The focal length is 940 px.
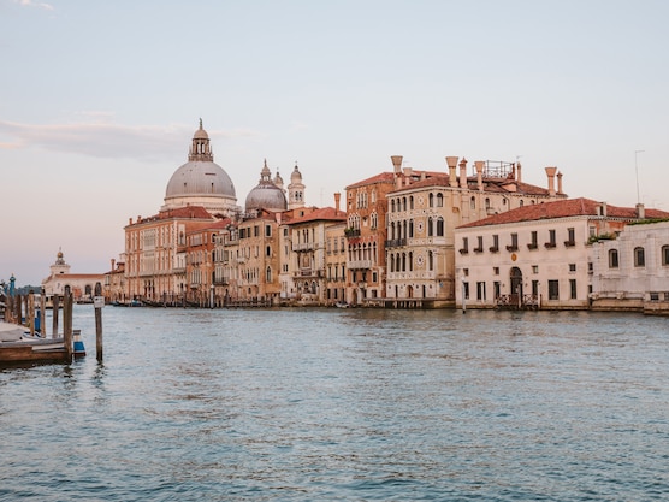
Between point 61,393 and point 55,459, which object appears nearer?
point 55,459

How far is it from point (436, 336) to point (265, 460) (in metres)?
22.9

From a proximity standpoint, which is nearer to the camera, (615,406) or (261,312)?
(615,406)

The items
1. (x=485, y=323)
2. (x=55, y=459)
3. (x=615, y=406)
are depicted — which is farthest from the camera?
(x=485, y=323)

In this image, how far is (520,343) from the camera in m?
30.4

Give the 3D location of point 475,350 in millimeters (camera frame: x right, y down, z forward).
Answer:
(4204, 2970, 27890)

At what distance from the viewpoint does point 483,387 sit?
19285mm

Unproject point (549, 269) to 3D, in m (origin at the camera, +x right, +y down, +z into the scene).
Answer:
(13.43, 1.13, 58.64)

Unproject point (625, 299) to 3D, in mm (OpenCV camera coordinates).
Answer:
(16409, 2718, 52937)

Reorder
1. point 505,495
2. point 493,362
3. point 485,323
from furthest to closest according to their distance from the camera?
point 485,323 > point 493,362 > point 505,495

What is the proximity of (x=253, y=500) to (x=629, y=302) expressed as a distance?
149 feet

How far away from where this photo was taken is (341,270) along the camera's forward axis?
79936 mm

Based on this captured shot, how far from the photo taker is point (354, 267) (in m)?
77.2

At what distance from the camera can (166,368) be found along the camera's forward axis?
24986mm

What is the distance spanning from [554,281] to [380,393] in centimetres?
4180

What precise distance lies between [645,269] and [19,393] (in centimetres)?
3962

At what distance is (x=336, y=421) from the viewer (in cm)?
1542

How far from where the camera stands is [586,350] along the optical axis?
2711cm

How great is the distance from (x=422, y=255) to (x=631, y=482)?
57231 millimetres

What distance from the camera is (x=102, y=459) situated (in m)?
12.9

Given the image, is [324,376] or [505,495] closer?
[505,495]

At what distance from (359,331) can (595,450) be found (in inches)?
1061

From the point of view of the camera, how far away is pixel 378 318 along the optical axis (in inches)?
2084
